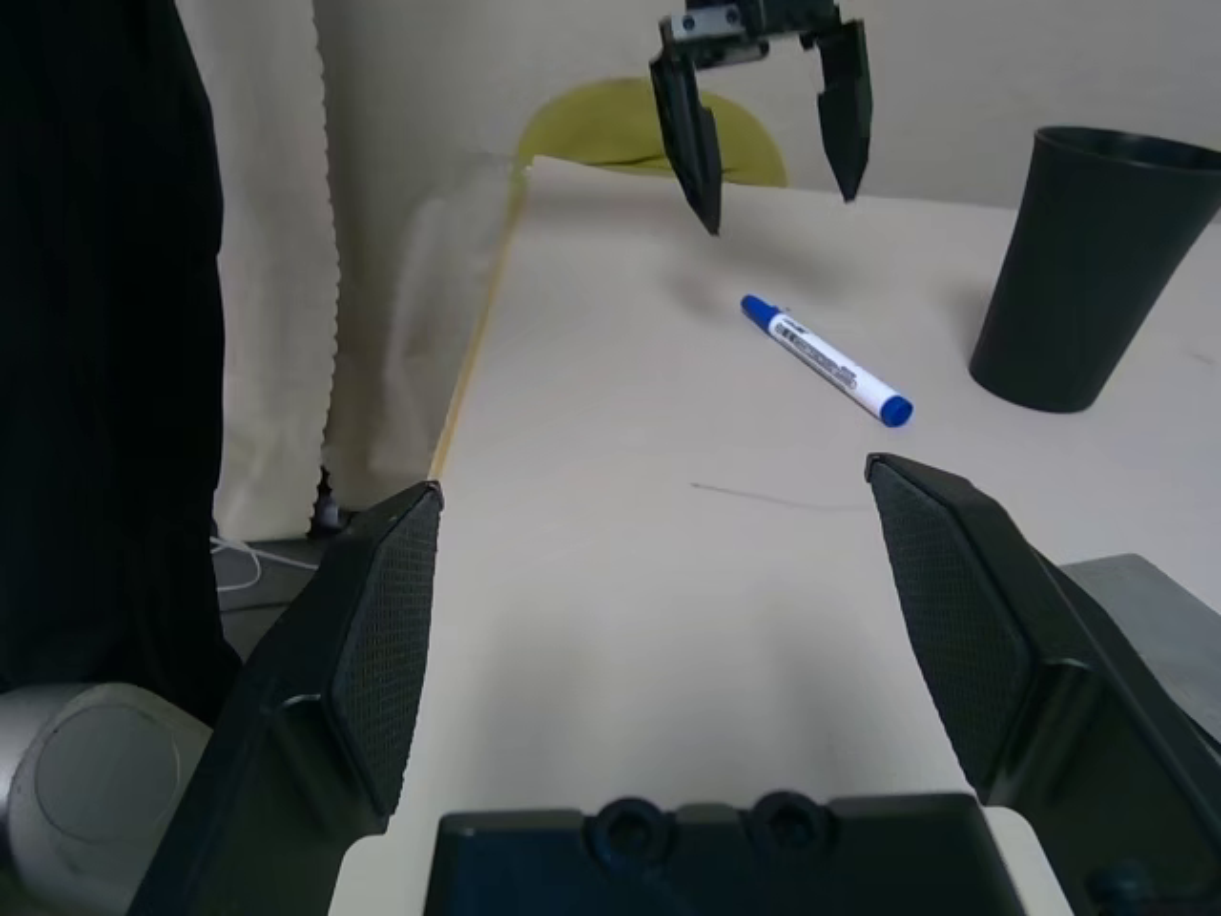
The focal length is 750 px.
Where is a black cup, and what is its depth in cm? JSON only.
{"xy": [1117, 205], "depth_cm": 30.3}
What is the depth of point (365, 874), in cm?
16.4
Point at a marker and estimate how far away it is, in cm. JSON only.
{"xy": [870, 392], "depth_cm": 34.6}
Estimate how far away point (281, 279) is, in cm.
98.0
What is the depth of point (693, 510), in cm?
28.1
